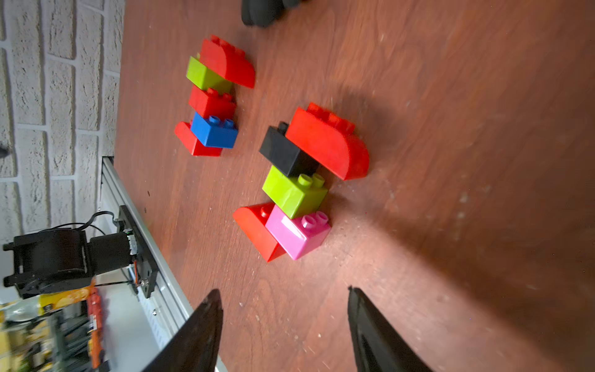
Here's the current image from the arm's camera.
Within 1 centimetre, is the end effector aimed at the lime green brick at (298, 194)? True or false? false
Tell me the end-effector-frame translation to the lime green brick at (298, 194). right: 0.6 cm / up: 2.4 cm / forward: 5.1 cm
